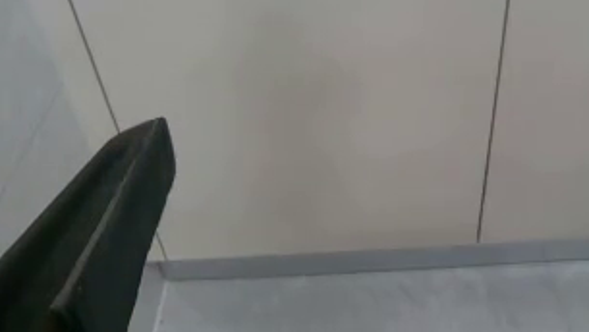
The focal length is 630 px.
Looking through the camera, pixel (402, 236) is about 78.1 cm away.
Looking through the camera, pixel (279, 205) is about 74.7 cm away.
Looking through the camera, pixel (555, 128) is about 66.2 cm away.
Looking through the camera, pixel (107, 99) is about 65.4 cm away.
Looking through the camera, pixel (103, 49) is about 61.4 cm away.
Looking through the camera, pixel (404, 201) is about 73.9 cm away.
